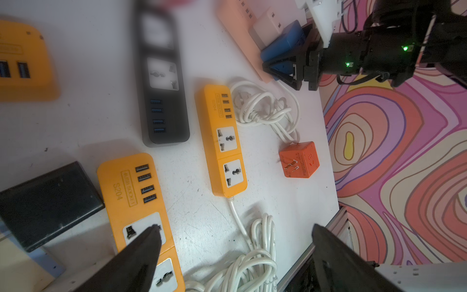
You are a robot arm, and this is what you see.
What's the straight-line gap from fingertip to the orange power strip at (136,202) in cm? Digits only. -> 12.2
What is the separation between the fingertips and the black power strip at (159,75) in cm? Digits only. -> 18.3
